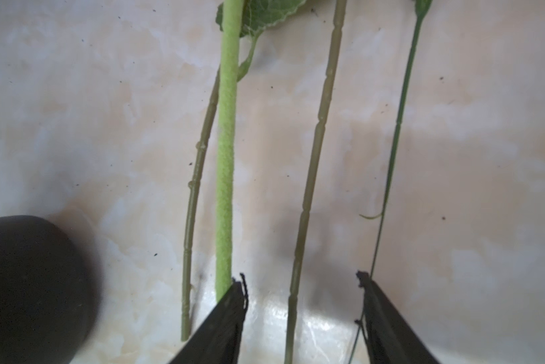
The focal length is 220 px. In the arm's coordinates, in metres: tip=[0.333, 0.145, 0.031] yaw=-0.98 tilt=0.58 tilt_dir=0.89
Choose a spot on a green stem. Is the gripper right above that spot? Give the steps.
Green stem: pixel (307, 193)
Where the gripper would land: (312, 279)
Error right in the picture ≈ -0.002 m
Error up in the picture ≈ 0.041 m
Picture right, in the arm's axes = (cos(yaw), sin(yaw)) = (cos(-0.98), sin(-0.98)) = (0.557, -0.830)
Picture up, in the arm's axes = (-sin(yaw), cos(yaw)) = (0.830, 0.557)
Move = error right · picture right + error up · picture up = -0.002 · (0.557, -0.830) + 0.041 · (0.830, 0.557) = (0.033, 0.024) m
Target = tip + move = (0.333, 0.145) + (0.033, 0.024) = (0.366, 0.169) m
Length of the move = √(0.033² + 0.024²) = 0.041 m
Lined up (within 0.02 m)? 0.041 ≥ 0.02, so no
